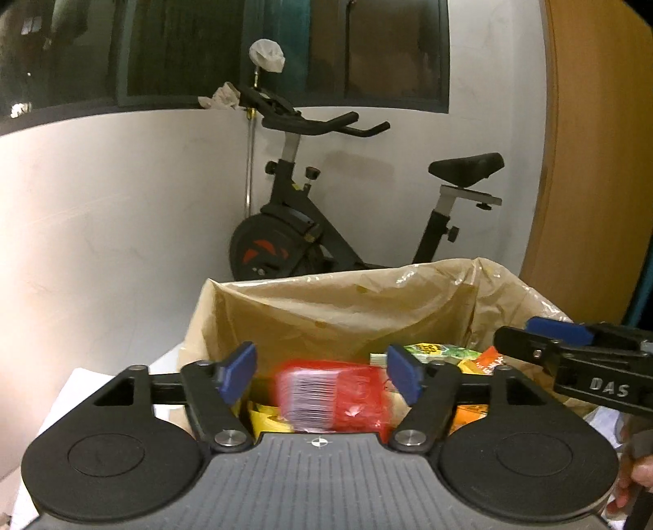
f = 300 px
viewer distance to pixel (x=463, y=202): 43.6 inches
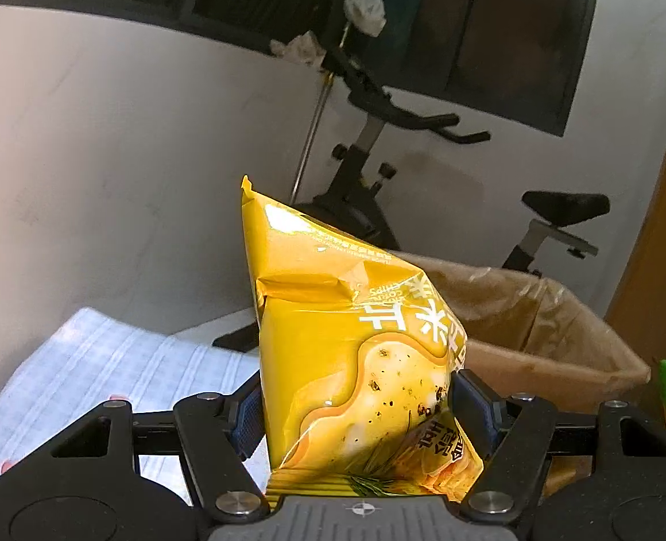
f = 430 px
viewer distance to pixel (x=484, y=52): 57.9 inches
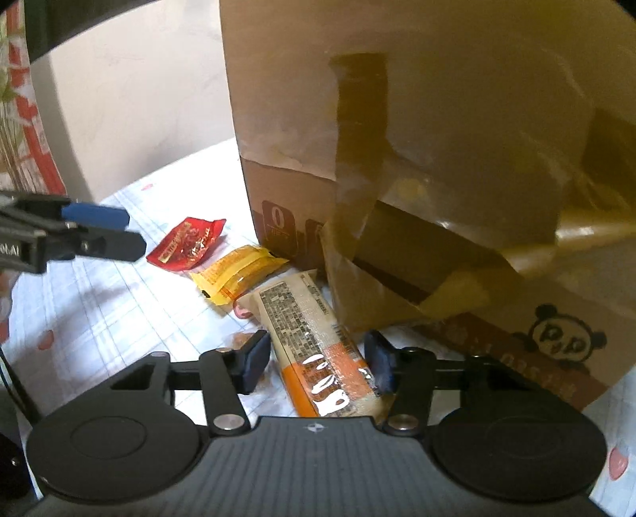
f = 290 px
viewer distance to pixel (x=335, y=331): 5.3 inches
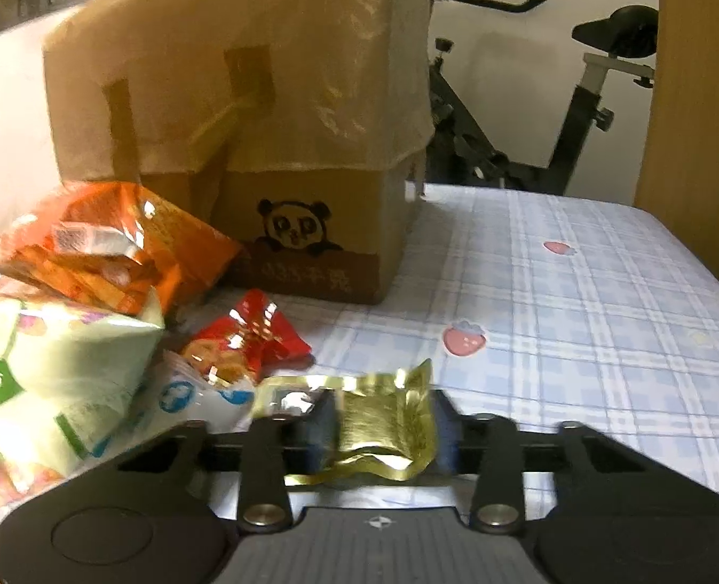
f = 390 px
viewer distance to pixel (x=515, y=26): 41.4 inches
